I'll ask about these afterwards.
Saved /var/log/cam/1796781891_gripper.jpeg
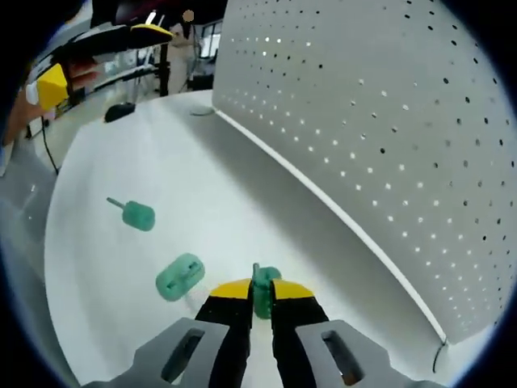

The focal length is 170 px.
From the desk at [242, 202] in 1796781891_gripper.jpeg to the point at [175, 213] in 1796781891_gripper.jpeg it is 7 cm.
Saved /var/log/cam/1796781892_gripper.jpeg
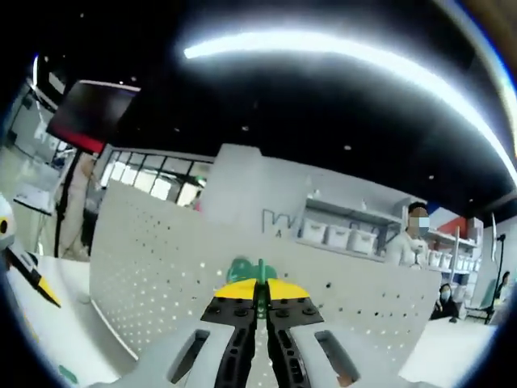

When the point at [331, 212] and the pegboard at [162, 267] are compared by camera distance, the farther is the point at [331, 212].
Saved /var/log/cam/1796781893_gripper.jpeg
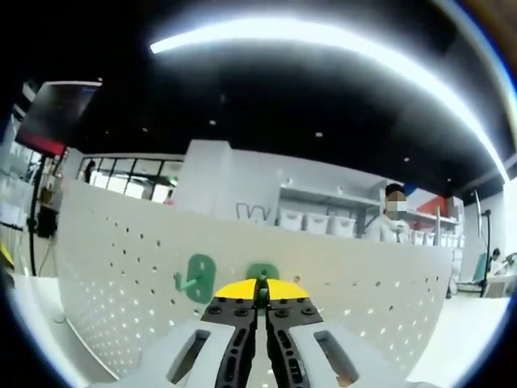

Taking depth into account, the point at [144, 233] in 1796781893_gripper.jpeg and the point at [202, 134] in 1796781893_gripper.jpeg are 287 cm apart.
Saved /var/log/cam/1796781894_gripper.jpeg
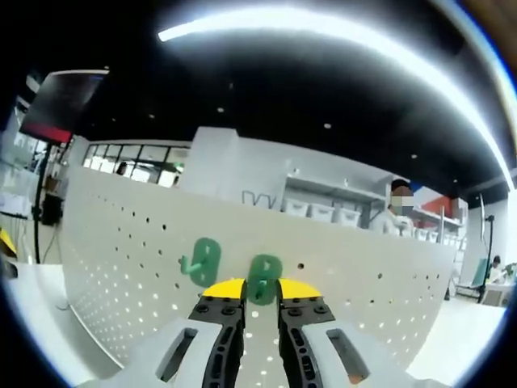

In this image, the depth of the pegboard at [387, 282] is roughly 11 cm.
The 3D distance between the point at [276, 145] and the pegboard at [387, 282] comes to 282 cm.
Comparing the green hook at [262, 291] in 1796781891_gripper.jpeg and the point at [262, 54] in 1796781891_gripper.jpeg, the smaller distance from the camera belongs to the green hook at [262, 291] in 1796781891_gripper.jpeg.
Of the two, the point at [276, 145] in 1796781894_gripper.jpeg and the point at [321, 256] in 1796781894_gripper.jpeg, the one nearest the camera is the point at [321, 256] in 1796781894_gripper.jpeg.
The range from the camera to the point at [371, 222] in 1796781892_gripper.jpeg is 219 cm.
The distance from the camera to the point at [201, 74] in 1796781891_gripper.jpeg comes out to 210 cm.
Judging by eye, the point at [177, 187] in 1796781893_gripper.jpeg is 256 cm from the camera.
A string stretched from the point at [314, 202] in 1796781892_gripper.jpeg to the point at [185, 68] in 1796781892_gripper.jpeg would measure 257 cm.
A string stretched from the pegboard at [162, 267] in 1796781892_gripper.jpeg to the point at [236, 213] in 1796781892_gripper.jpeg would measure 241 cm.
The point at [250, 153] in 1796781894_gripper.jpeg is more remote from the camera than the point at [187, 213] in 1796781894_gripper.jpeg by 260 cm.
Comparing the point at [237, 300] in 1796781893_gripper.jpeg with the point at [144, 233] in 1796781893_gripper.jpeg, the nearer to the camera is the point at [237, 300] in 1796781893_gripper.jpeg.
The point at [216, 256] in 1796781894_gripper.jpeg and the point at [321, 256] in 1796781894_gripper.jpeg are 9 cm apart.
